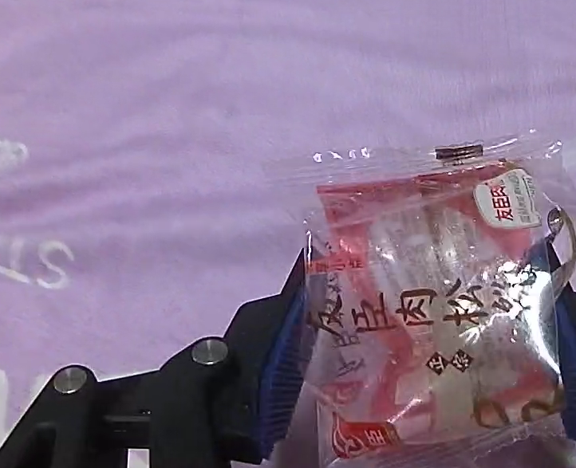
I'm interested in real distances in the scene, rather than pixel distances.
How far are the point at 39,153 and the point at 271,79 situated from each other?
125 millimetres

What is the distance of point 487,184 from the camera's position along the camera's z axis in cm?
10.3

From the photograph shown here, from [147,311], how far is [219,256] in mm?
34

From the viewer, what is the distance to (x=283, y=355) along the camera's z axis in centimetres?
9.1

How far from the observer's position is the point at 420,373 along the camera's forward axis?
0.325 feet

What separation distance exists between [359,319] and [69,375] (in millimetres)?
61

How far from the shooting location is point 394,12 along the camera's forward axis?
23.4 cm

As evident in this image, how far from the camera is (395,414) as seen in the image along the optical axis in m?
0.100

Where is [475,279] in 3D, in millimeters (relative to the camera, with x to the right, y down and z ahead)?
(39, 10, 99)

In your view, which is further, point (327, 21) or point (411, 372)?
point (327, 21)

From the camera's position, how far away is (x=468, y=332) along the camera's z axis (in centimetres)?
9.7

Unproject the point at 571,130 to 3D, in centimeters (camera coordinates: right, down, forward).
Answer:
(11.6, -4.0, 17.4)

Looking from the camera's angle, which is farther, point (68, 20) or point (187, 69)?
point (68, 20)

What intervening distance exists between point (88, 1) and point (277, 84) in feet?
0.601

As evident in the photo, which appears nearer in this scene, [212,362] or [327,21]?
[212,362]

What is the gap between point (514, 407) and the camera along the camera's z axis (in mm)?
93

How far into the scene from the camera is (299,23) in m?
0.241

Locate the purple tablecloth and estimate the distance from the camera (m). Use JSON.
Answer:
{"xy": [348, 38], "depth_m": 0.228}
